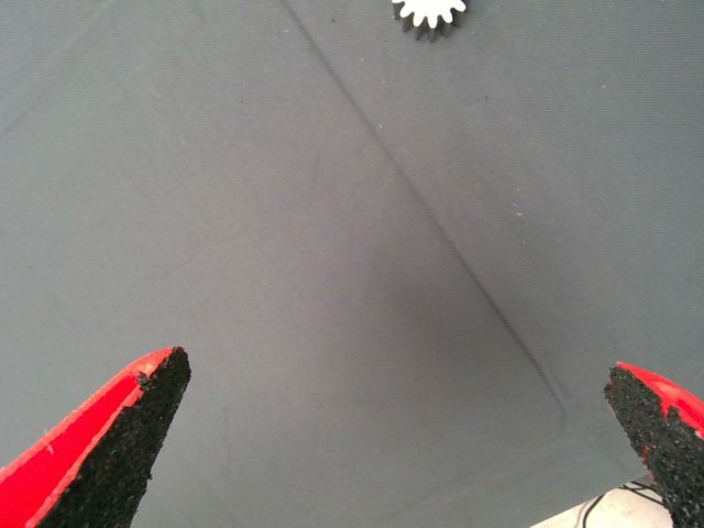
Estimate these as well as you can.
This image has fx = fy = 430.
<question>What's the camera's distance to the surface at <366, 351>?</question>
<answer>About 11.1 in.</answer>
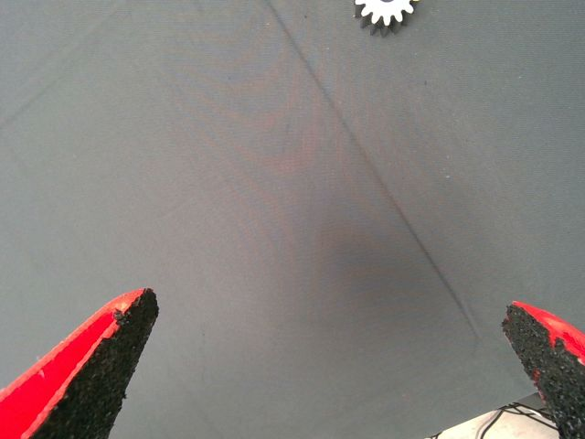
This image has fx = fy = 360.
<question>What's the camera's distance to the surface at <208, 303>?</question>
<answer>About 12.1 in.</answer>
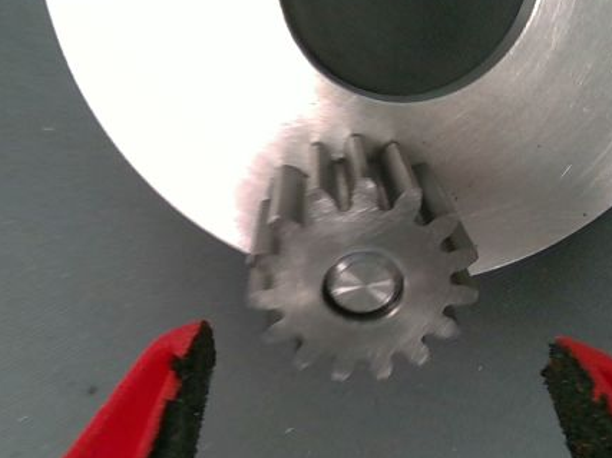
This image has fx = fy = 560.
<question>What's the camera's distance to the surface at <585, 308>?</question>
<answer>About 5.6 in.</answer>
